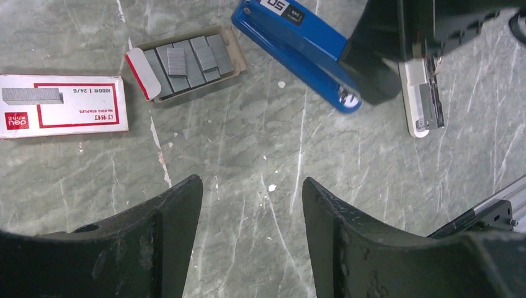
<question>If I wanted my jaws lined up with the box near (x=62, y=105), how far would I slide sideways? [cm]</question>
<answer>Estimate: 11.8 centimeters to the left.</answer>
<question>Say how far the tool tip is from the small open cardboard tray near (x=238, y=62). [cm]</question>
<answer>Something like 11.8 centimeters.</answer>
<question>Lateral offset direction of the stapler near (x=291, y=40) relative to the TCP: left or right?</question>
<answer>The stapler near (x=291, y=40)? right.</answer>
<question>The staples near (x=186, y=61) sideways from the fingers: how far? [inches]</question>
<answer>2.1 inches to the left, more or less.</answer>
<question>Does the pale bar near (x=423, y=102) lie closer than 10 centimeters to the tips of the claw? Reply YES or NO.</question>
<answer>NO.</answer>
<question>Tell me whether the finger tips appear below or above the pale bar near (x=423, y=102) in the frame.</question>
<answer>In the frame, the finger tips are below the pale bar near (x=423, y=102).</answer>
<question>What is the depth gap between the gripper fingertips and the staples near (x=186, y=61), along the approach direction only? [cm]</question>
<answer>Estimated 10.1 centimeters.</answer>
